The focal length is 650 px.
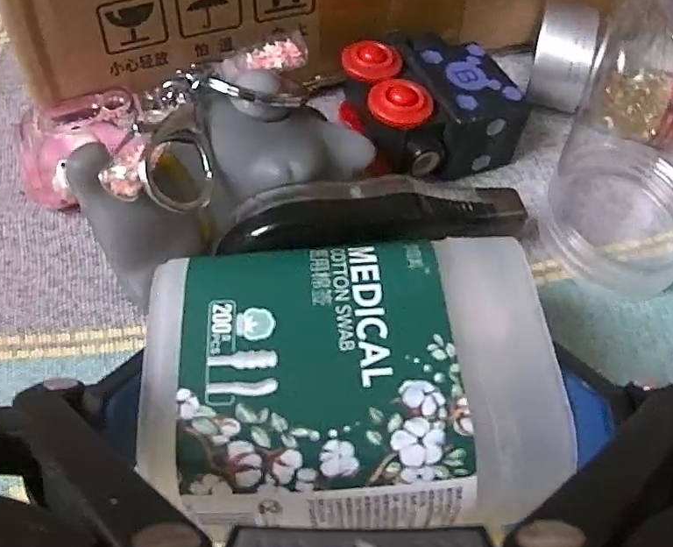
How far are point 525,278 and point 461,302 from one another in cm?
1.6

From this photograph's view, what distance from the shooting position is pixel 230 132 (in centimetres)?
15.5

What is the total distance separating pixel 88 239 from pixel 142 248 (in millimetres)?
50

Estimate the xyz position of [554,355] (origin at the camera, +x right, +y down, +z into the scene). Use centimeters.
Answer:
(4.3, 1.7, 12.4)

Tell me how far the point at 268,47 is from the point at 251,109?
24 millimetres

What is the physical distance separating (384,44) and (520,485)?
0.148 meters

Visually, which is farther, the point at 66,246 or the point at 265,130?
the point at 66,246

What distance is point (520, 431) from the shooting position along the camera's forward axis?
0.380 feet

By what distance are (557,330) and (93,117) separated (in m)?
0.152

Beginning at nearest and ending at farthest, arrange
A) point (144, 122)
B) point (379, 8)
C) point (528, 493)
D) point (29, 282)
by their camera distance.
point (528, 493) → point (144, 122) → point (29, 282) → point (379, 8)

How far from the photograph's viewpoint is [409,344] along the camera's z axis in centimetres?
12.6

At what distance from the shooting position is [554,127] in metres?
0.223

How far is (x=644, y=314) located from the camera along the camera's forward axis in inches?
7.19

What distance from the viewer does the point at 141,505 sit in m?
0.069

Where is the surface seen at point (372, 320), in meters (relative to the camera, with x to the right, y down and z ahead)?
(0.007, 0.009, 0.129)

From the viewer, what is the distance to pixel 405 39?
0.683ft

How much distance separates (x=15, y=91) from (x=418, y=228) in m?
0.173

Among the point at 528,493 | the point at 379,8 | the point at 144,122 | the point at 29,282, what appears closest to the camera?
the point at 528,493

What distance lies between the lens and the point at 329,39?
0.209m

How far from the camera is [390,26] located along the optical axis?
21.2 centimetres

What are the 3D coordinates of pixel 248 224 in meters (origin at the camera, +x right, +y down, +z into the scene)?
(-0.021, -0.011, 0.151)

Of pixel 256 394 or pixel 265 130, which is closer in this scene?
pixel 256 394
